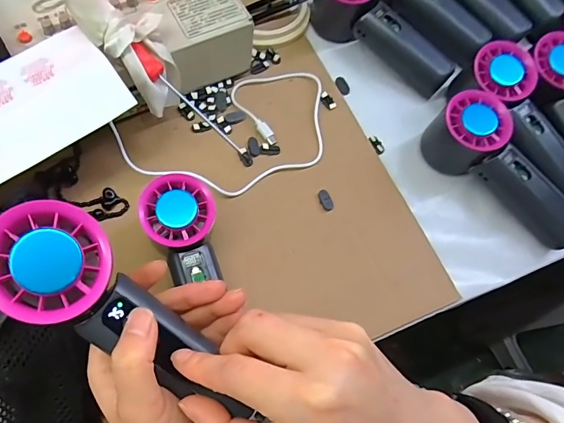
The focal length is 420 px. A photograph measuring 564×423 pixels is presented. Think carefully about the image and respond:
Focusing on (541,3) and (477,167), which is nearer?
(477,167)

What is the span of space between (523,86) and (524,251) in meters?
0.15

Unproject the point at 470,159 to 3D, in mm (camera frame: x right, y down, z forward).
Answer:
(169, -44, 418)

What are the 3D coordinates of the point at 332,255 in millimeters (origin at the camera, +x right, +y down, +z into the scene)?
(45, 44, 406)

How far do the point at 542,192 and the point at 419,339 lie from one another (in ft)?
2.75

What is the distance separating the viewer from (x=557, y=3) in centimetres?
48.6

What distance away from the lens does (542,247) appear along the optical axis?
1.329ft

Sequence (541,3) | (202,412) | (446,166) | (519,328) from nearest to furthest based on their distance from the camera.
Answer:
(202,412), (446,166), (541,3), (519,328)

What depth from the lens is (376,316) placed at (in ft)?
1.31

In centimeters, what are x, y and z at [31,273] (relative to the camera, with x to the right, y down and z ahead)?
(-11.5, 2.9, 17.9)

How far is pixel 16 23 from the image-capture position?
37.3 cm

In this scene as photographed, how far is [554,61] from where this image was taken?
0.43m

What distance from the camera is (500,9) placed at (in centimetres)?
48.0

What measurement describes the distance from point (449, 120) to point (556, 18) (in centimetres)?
19.2

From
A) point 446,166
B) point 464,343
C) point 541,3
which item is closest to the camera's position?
point 446,166

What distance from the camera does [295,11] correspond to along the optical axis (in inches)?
18.96

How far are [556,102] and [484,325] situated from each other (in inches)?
27.78

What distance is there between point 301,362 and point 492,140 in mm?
298

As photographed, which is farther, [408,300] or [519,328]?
[519,328]

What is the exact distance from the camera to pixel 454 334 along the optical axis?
106.5 cm

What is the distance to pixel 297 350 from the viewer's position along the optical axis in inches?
6.76

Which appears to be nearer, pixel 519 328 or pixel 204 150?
pixel 204 150

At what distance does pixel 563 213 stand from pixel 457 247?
8.7 cm
